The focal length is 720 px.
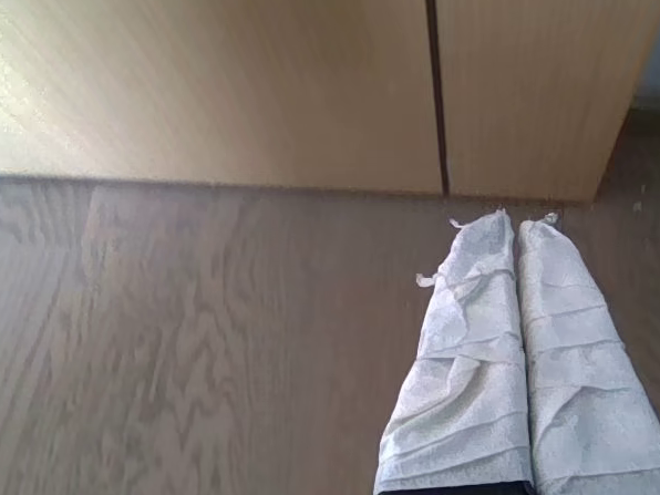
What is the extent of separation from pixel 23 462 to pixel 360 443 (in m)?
0.33

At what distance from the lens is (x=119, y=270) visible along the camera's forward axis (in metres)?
0.80

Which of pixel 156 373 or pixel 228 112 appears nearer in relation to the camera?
pixel 228 112

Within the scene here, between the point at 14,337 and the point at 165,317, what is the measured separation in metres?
0.16

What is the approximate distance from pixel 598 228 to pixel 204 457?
1.501 ft

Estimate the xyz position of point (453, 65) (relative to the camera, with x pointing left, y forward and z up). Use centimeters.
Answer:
(-9.5, 54.1, 13.6)

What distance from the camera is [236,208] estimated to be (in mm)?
803

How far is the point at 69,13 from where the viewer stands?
0.56 metres

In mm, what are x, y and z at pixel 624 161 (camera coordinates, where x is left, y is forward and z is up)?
(-318, 744, 93)

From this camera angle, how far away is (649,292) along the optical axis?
689mm

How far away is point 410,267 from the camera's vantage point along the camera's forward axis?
2.444 feet

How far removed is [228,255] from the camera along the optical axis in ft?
2.58

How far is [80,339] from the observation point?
77.8cm

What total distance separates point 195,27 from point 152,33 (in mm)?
36

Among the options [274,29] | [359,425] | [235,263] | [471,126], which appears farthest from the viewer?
[235,263]

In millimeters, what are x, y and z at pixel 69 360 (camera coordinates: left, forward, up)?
(259, 771, -116)

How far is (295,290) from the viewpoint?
0.76 m

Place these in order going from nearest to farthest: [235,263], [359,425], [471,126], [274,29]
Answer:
1. [274,29]
2. [471,126]
3. [359,425]
4. [235,263]

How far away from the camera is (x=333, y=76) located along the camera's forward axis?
57.9 centimetres

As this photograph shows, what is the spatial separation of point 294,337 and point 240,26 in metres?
0.32

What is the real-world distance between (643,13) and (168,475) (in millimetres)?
577

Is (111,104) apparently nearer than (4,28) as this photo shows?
No

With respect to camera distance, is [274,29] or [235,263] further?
[235,263]
